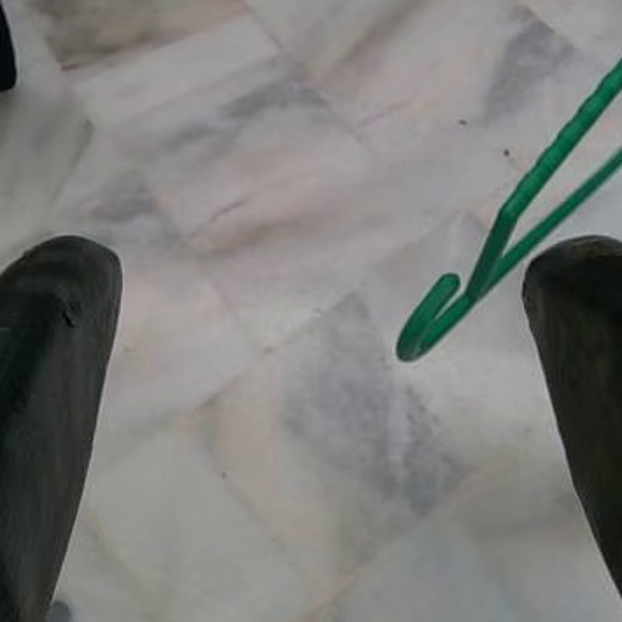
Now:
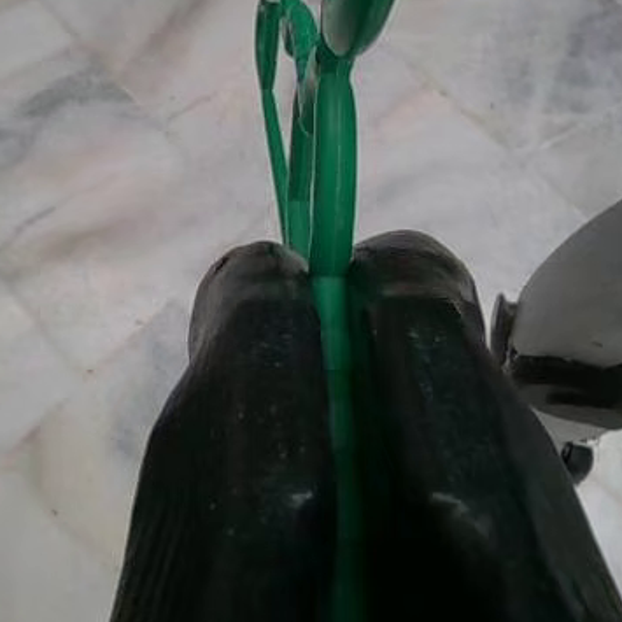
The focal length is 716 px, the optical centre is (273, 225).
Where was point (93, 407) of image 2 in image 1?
[268, 383]
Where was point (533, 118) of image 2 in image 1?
out of view
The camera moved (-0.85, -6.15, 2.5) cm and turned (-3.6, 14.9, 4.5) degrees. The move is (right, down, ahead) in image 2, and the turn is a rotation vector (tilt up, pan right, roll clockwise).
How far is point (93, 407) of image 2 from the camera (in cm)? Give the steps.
Same point in image 1: (268, 383)
Lens distortion: small
Corrected for the turn = (268, 383) rotated by (3.6, -14.9, -4.5) degrees = (90, 348)
Disparity in y = 348 − 407 = -59 px
Pixels from centre = 348 − 225 = 123 px
Depth = (focal length × move down − pixels from centre × move ahead) / disparity = (716 × (-6.15) − 123 × 2.5) / (-59) = (-4403.4 − 307.5) / (-59) = -4710.9 / (-59) = 79.8 cm
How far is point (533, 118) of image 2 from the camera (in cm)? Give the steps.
Same point in image 1: out of view, so can't triangulate
Depth by eye ≈ 95.6 cm
